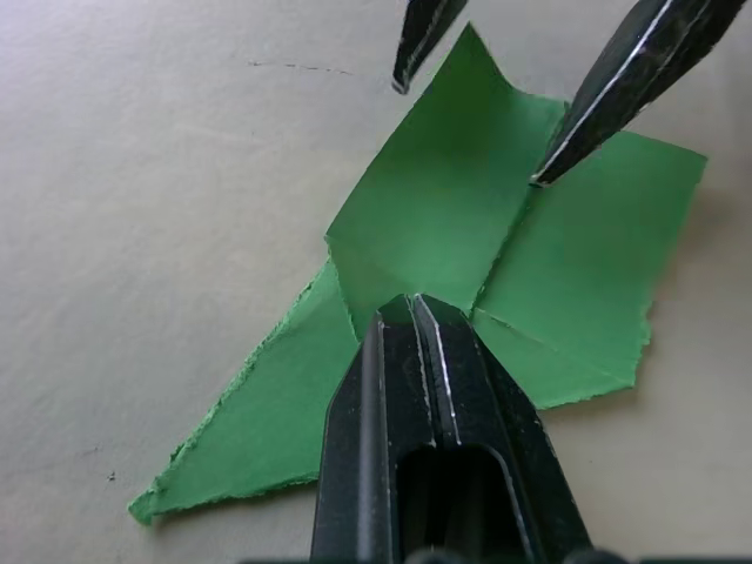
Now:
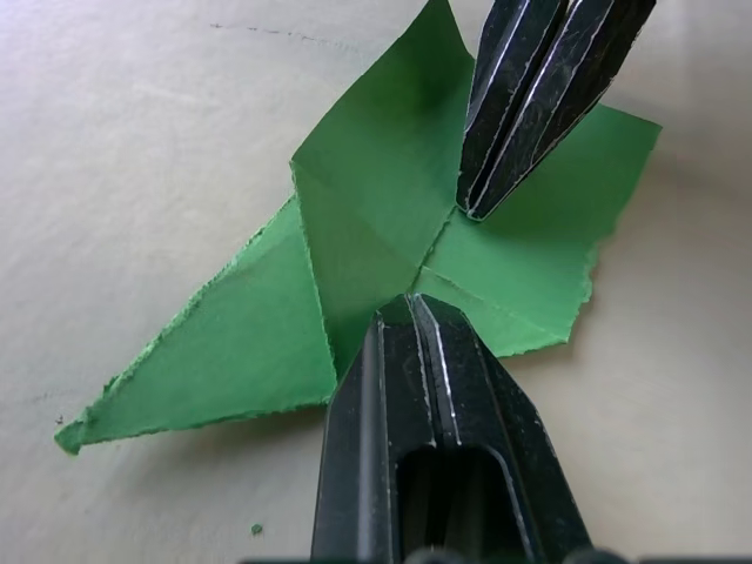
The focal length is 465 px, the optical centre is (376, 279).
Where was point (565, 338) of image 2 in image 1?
[631, 383]
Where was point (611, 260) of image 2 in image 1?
[667, 298]
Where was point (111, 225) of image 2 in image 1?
[156, 268]
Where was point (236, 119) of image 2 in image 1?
[279, 157]
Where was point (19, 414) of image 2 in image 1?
[70, 471]
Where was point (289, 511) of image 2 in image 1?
out of view
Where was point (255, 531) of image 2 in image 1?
out of view
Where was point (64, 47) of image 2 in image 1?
[105, 88]
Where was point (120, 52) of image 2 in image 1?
[160, 91]
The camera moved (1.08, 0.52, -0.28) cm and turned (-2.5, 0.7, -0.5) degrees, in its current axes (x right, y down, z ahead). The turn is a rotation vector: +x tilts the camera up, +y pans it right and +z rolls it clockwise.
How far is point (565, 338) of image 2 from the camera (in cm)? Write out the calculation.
Match in image 1: (631, 383)
Lens distortion: small
Without the rotation = (631, 383) rotated by (2.5, -0.7, 0.5) degrees = (621, 363)
Shift in x = 621 - 565 = 56 px
Pixels from centre = 621 - 376 = 245 px
Depth = (focal length * move right - pixels from centre * move ahead) / shift = (465 * 1.08 - 245 * (-0.28)) / 56 = (502.2 - (-68.6)) / 56 = 570.8 / 56 = 10.2 cm
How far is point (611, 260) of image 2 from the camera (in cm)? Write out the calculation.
Match in image 1: (667, 298)
Lens distortion: small
Without the rotation = (667, 298) rotated by (2.5, -0.7, 0.5) degrees = (659, 280)
Shift in x = 659 - 611 = 48 px
Pixels from centre = 659 - 376 = 283 px
Depth = (focal length * move right - pixels from centre * move ahead) / shift = (465 * 1.08 - 283 * (-0.28)) / 48 = (502.2 - (-79.24)) / 48 = 581.44 / 48 = 12.1 cm
